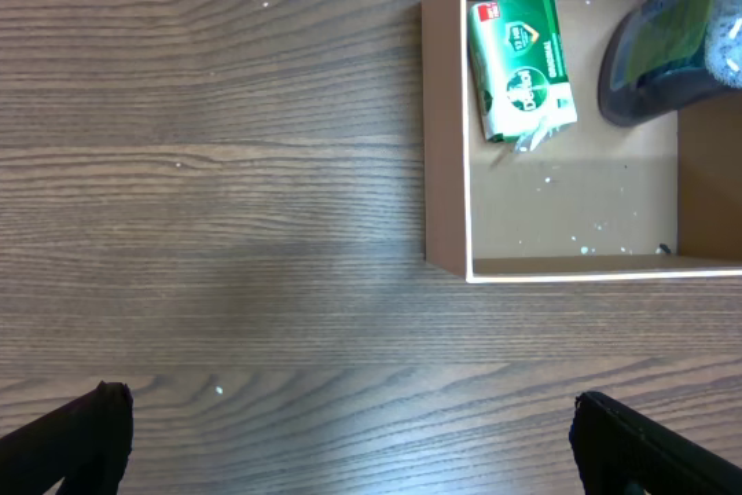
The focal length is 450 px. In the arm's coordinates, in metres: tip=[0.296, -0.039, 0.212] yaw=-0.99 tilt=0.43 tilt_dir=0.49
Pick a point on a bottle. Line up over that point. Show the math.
Bottle: pixel (694, 48)
Going straight down, the gripper lands at: (342, 288)
Gap right in the picture: about 0.180 m
Gap up in the picture: about 0.134 m
Picture right, in the arm's axes = (cos(yaw), sin(yaw)) = (cos(-0.99), sin(-0.99)) = (0.549, -0.836)
Picture up, in the arm's axes = (-sin(yaw), cos(yaw)) = (0.836, 0.549)
Move = gap right * picture right + gap up * picture up = 0.180 * (0.549, -0.836) + 0.134 * (0.836, 0.549) = (0.211, -0.077) m
New position = tip + move = (0.296, -0.039) + (0.211, -0.077) = (0.507, -0.116) m
Distance to move = sqrt(0.211^2 + (-0.077)^2) = 0.225 m
Lined up before moving (within 0.02 m)? 0.225 >= 0.02, so no
